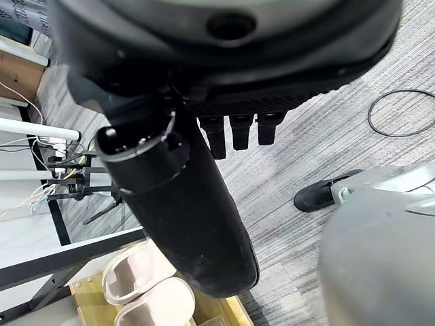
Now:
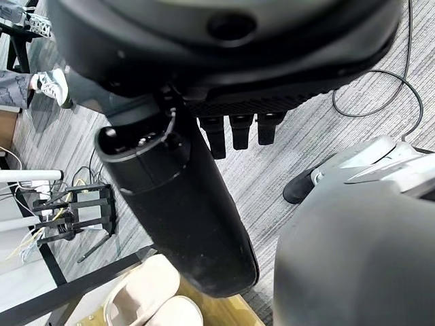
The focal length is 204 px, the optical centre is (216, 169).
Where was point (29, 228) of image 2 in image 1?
[41, 182]
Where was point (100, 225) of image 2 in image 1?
[109, 192]
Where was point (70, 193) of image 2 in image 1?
[84, 156]
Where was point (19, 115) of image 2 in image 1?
[46, 69]
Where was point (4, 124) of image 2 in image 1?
[30, 75]
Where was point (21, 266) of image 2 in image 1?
[29, 216]
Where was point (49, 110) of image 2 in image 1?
hidden
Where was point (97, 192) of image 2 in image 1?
hidden
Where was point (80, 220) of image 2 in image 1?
[91, 184]
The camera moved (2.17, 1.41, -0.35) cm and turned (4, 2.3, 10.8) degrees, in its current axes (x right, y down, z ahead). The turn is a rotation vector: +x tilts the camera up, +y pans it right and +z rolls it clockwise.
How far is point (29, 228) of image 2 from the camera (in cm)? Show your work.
In image 1: (41, 182)
Lens distortion: small
With the camera's turn undone = (41, 182) rotated by (-4, -2.3, -10.8) degrees = (31, 232)
Disparity in y = 232 − 228 = 4 px, too small to triangulate
Depth ≈ 115.4 cm
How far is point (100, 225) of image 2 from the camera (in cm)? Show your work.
In image 1: (109, 192)
Lens distortion: small
With the camera's turn undone = (109, 192) rotated by (-4, -2.3, -10.8) degrees = (105, 228)
Disparity in x = 105 − 100 = 5 px, too small to triangulate
Depth ≈ 92.0 cm
